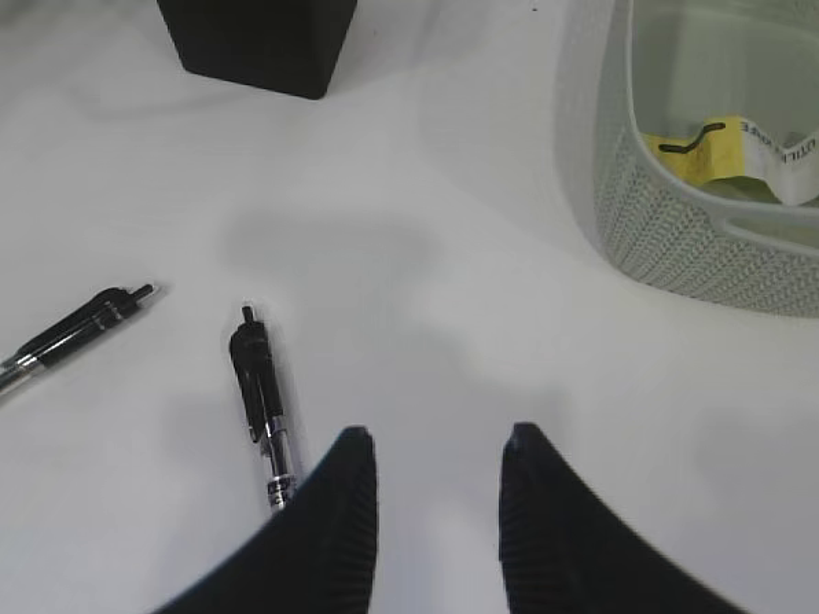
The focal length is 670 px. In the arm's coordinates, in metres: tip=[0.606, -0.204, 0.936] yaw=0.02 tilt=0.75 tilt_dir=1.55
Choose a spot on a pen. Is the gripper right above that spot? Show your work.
Pen: at (259, 392)
Spot straight below the gripper: (415, 490)
Error right in the picture ≈ -0.063 m
Error up in the picture ≈ 0.039 m
Picture right, in the arm's axes = (cos(yaw), sin(yaw)) = (cos(0.02), sin(0.02)) = (1.000, 0.020)
Picture up, in the arm's axes = (-sin(yaw), cos(yaw)) = (-0.020, 1.000)
Move = error right × picture right + error up × picture up = -0.063 × (1.000, 0.020) + 0.039 × (-0.020, 1.000) = (-0.064, 0.038) m
Goal = tip + move = (0.606, -0.204) + (-0.064, 0.038) = (0.542, -0.166) m
Length of the move = √((-0.064)² + 0.038²) = 0.074 m
Lined up (within 0.02 m)? 0.074 ≥ 0.02, so no
